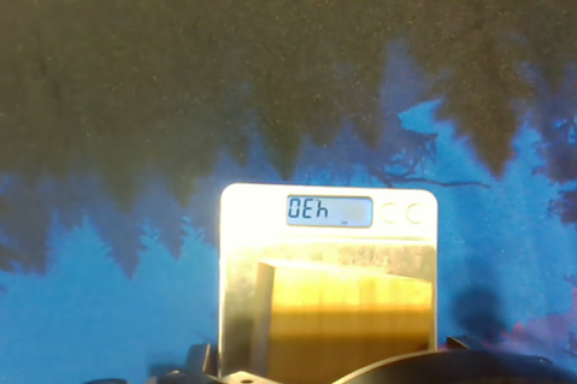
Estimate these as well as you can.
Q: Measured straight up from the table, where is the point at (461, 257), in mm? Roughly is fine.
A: It's 0 mm up.
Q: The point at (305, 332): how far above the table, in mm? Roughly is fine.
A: It's 96 mm up.
